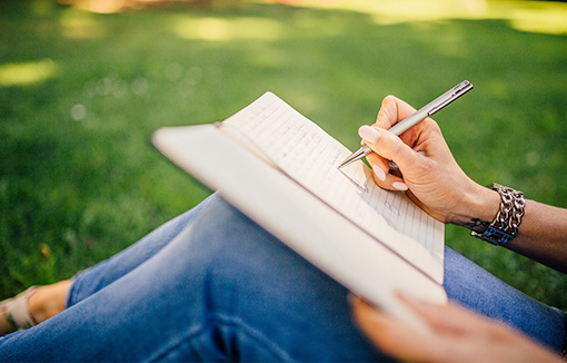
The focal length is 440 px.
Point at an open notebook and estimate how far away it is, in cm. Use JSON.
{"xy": [315, 199], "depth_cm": 25.4}
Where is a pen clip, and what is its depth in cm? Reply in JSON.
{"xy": [449, 96], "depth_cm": 34.8}
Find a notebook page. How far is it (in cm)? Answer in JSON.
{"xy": [342, 184], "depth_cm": 29.6}
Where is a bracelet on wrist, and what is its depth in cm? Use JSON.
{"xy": [505, 217], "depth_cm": 32.9}
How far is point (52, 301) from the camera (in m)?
0.375
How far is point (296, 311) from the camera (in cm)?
24.3
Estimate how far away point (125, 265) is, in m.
0.352
